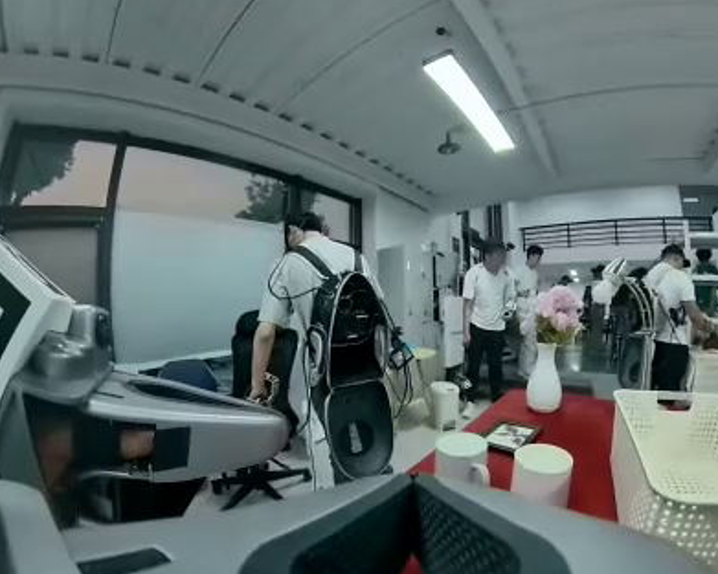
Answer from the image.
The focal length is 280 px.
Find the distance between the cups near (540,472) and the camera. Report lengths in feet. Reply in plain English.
Approximately 0.8 ft.
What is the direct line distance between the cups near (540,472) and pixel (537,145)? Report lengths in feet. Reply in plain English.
approx 9.9 ft
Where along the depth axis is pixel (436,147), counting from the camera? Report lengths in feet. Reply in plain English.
I'd estimate 9.6 ft.
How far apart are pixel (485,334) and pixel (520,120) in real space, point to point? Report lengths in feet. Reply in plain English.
It's about 6.9 ft.
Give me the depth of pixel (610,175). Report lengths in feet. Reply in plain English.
Depth: 8.1 ft.
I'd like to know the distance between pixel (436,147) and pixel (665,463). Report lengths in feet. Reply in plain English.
10.8 ft or so.
